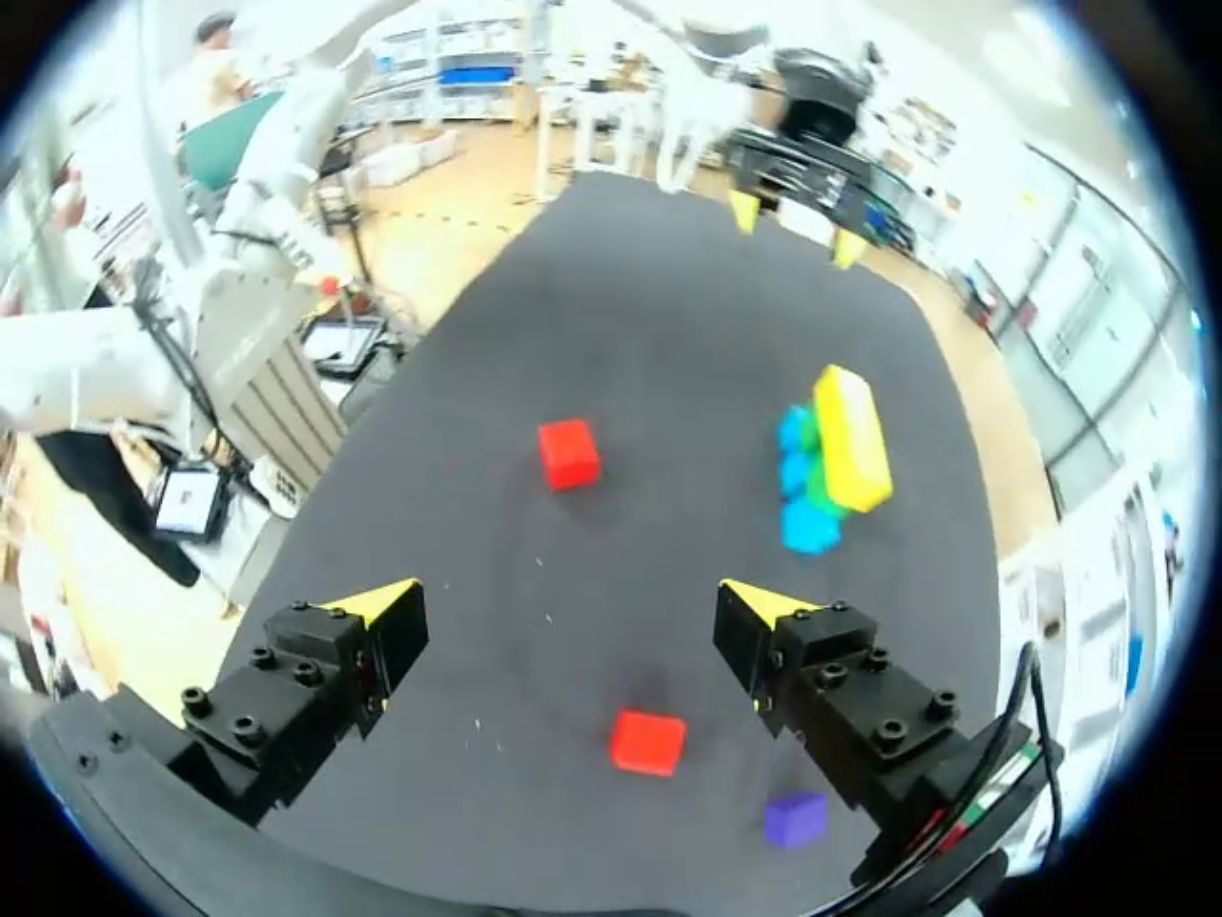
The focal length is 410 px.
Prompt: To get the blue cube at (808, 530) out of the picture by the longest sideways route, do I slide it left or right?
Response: Left

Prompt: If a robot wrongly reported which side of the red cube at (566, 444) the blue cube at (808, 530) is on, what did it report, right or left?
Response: Left

